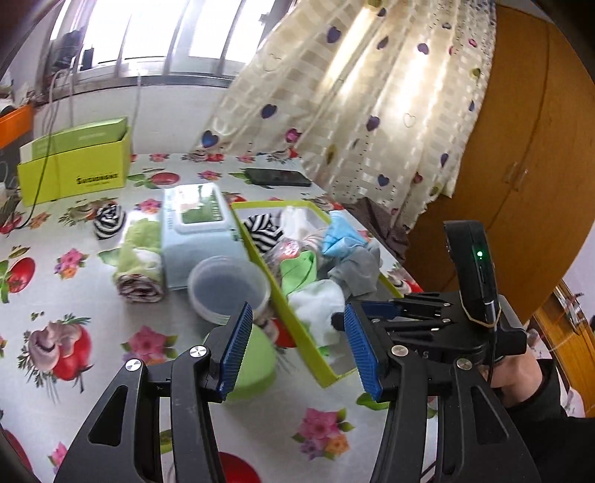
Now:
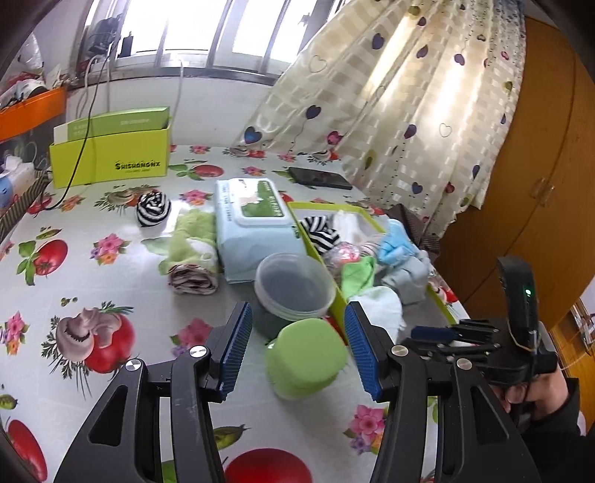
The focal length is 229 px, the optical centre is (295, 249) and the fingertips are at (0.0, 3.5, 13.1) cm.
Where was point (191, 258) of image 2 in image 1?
[137, 268]
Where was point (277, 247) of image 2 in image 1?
[215, 251]
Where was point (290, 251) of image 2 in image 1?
[227, 254]
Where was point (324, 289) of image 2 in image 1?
[258, 288]
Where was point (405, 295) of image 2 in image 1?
[354, 287]
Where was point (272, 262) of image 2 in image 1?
[207, 266]
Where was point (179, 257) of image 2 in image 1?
[125, 268]
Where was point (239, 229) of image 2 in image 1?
[178, 236]
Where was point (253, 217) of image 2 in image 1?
[192, 223]
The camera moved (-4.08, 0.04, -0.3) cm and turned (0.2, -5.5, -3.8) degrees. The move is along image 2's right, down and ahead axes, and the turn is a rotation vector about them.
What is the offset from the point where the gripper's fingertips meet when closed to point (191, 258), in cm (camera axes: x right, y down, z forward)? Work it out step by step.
Match in image 1: (137, 268)
Lens distortion: too large to triangulate
Depth ~ 20.7 cm
Right of the camera ~ -10.1 cm
Down from the camera ~ 0.9 cm
Offset = (right, down, depth) - fingertips = (-10.1, 0.9, 20.7) - (0.0, 3.5, 13.1) = (-10.1, -2.6, 7.6) cm
Between the fingers? no
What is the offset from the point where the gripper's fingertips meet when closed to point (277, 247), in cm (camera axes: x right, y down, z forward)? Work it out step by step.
Match in image 1: (215, 251)
Lens distortion: too large to triangulate
Depth ~ 23.2 cm
Right of the camera = (x - centre x) * depth / focal length = (277 - 295) * 23.2 / 229 = -1.8 cm
Down from the camera = (y - centre y) * depth / focal length = (247 - 249) * 23.2 / 229 = -0.2 cm
Offset = (right, down, depth) - fingertips = (-1.8, -0.2, 23.2) - (0.0, 3.5, 13.1) = (-1.8, -3.7, 10.1) cm
Between the fingers? no
